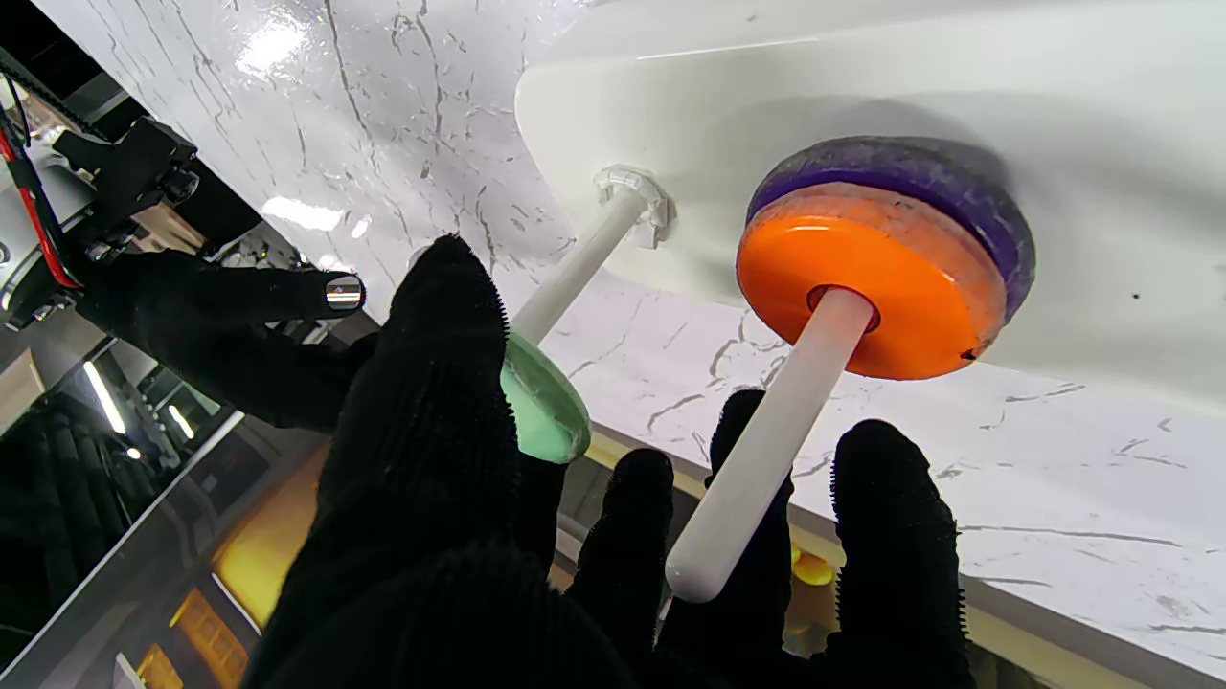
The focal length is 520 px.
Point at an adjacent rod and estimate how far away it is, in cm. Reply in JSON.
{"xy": [765, 450], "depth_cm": 9.3}
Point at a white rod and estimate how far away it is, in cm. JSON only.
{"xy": [574, 272], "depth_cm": 14.6}
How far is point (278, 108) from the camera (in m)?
0.363
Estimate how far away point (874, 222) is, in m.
0.086
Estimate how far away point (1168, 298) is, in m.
0.090
